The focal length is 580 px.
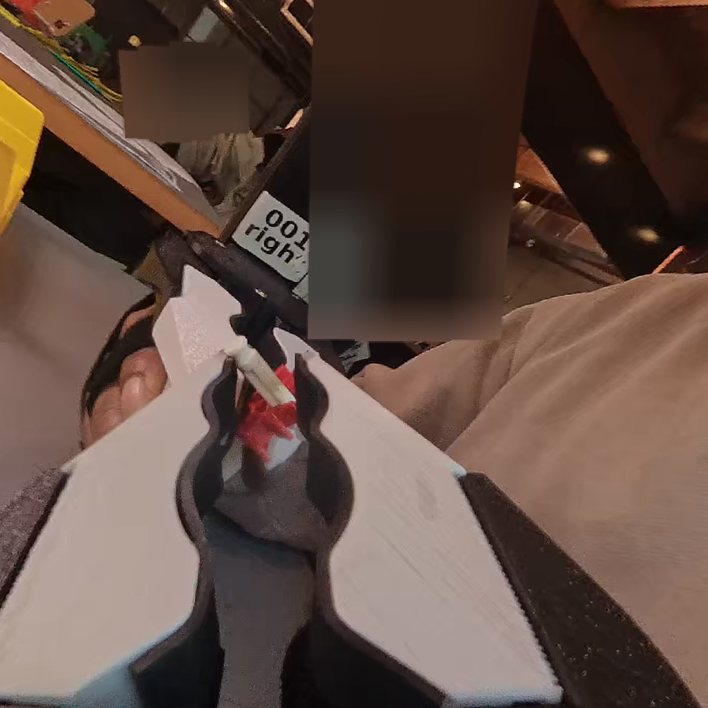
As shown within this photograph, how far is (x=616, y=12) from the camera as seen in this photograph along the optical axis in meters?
4.299

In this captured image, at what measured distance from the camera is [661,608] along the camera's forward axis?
267 mm

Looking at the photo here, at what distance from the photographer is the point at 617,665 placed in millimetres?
68

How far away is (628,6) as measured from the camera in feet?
14.078

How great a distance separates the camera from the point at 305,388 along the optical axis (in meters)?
0.126

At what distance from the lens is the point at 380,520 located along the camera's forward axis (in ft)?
0.282
